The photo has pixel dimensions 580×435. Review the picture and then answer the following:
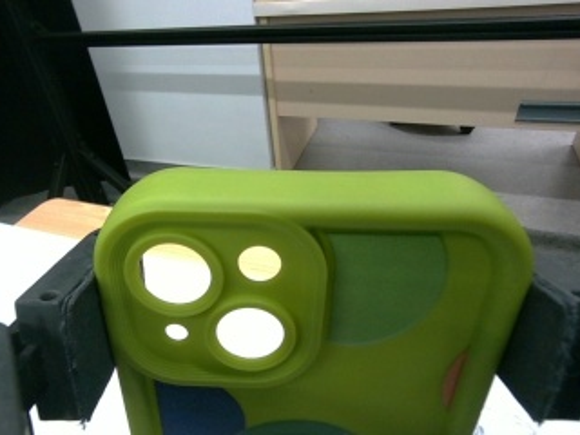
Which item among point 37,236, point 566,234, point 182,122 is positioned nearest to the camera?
point 37,236

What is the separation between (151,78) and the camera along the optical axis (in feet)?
4.99

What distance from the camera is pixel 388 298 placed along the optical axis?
0.08 meters

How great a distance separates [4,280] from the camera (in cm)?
45.8

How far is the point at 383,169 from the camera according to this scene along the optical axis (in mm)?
1751

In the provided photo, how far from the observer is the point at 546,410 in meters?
0.08

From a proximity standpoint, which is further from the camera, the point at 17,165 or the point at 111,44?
the point at 17,165

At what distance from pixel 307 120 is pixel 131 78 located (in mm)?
815

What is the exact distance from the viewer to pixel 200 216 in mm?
69

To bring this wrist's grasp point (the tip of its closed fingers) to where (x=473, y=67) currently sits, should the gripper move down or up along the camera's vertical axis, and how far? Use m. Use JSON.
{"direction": "up", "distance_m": 0.449}

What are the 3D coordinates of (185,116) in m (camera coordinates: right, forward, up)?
(-0.429, 1.580, 0.413)

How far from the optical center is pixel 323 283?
0.07 m

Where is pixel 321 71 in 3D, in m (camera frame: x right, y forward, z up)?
(0.105, 1.344, 0.495)

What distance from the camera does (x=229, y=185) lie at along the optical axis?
7.3cm

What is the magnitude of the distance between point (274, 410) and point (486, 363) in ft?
0.15

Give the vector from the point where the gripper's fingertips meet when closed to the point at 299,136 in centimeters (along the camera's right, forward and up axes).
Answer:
(4.3, 172.2, 38.3)

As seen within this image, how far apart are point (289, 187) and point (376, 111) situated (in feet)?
4.54

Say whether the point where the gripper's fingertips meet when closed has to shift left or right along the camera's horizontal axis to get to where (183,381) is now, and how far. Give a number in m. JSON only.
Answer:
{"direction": "left", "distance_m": 0.022}

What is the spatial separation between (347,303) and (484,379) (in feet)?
0.11

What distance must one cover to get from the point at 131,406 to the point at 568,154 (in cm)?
206.3

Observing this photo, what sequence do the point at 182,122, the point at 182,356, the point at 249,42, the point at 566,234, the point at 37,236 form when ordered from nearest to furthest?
the point at 182,356 → the point at 37,236 → the point at 249,42 → the point at 566,234 → the point at 182,122

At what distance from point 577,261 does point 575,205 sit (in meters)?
0.30

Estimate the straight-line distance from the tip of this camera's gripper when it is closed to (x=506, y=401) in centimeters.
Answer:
30.1

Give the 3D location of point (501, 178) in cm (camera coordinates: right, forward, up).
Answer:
(83.9, 164.0, 15.6)

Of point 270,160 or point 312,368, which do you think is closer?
point 312,368

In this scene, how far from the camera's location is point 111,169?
1.53m

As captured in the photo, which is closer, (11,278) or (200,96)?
(11,278)
